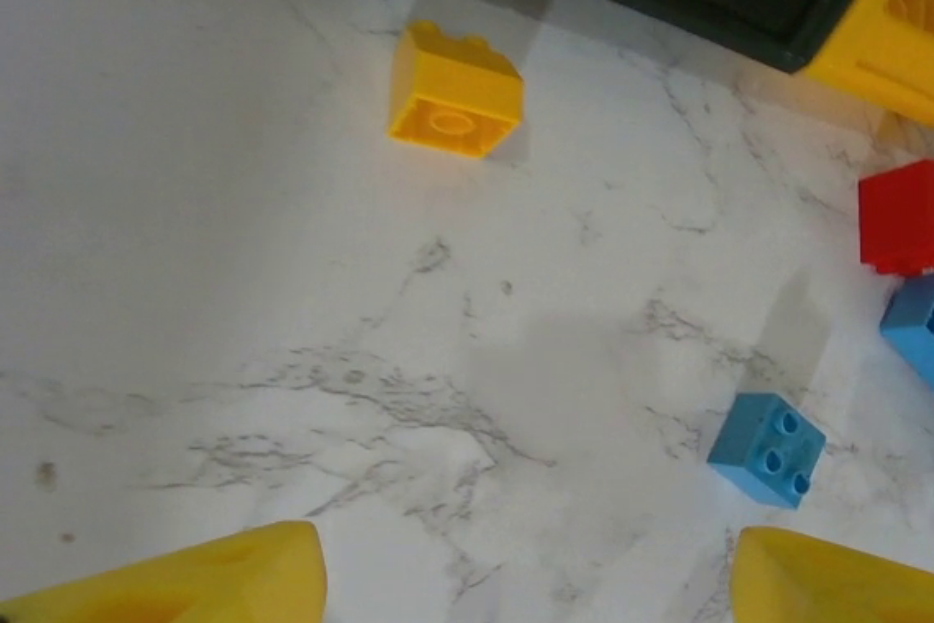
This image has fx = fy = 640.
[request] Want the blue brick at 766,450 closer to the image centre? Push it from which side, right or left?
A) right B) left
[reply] A
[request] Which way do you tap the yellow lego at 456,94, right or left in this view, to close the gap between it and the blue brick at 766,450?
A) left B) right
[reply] B
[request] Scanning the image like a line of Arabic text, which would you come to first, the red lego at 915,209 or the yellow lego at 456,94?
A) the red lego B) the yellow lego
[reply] A
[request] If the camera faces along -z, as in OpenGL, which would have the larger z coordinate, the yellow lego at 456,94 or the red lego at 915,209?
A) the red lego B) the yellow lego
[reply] B
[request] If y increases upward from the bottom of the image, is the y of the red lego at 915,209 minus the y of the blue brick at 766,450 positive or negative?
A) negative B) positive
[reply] B
